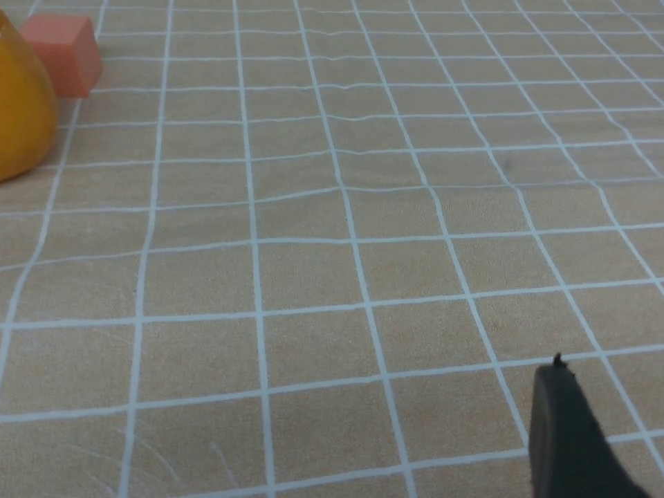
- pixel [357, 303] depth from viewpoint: 0.261m
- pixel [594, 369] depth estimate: 0.237m
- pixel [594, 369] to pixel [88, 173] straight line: 0.259m
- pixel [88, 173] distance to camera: 0.332m
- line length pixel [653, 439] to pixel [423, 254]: 0.119m
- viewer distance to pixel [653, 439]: 0.215m
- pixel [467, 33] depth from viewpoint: 0.466m
